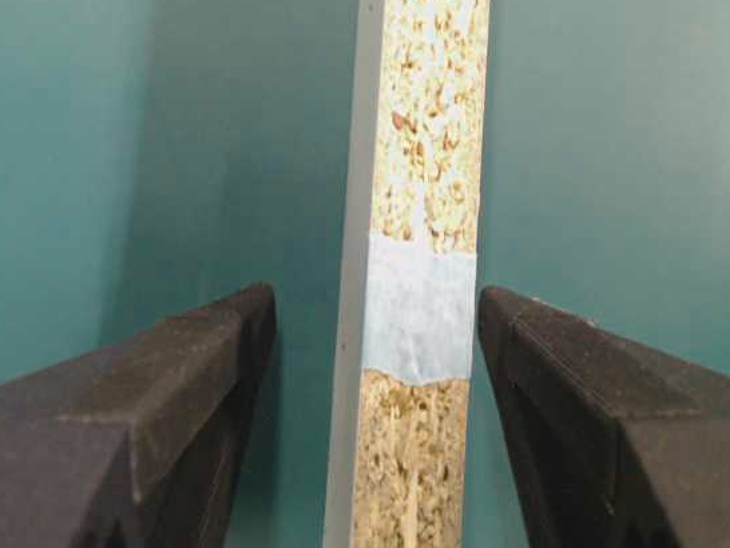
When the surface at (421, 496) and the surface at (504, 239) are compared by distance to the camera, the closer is the surface at (421, 496).
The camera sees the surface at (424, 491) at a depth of 81 mm.
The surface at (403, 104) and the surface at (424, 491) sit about 37 mm from each other.
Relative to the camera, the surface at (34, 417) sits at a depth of 79 mm.
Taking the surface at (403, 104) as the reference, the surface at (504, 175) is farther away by 51 mm.
